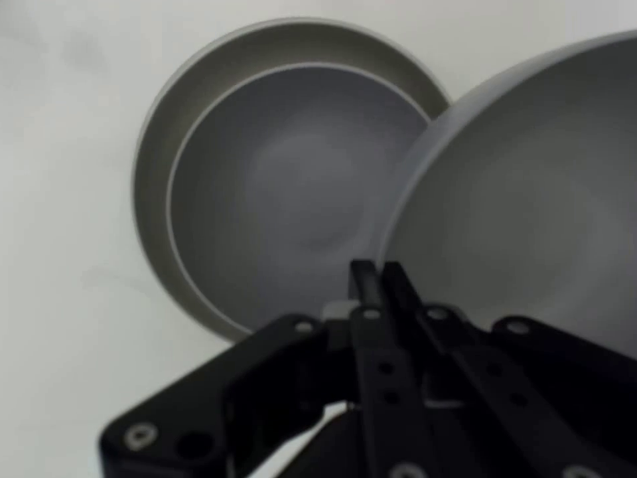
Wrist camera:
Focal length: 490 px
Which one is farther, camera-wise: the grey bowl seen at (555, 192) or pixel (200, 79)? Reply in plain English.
Measured from the camera, the farther of the grey bowl seen at (555, 192) and pixel (200, 79) is pixel (200, 79).
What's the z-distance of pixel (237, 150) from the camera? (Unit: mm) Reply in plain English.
Measured from the camera, pixel (237, 150) is 334 mm away.
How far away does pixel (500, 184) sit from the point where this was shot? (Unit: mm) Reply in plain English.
Looking through the camera, pixel (500, 184) is about 242 mm away.
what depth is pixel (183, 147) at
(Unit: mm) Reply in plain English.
From the viewpoint of this photo, pixel (183, 147) is 296 mm away.
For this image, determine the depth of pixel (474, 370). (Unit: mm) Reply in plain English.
Pixel (474, 370) is at a depth of 99 mm.
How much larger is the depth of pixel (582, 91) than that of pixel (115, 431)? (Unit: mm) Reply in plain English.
The camera's distance to pixel (582, 91) is greater than its distance to pixel (115, 431) by 128 mm.
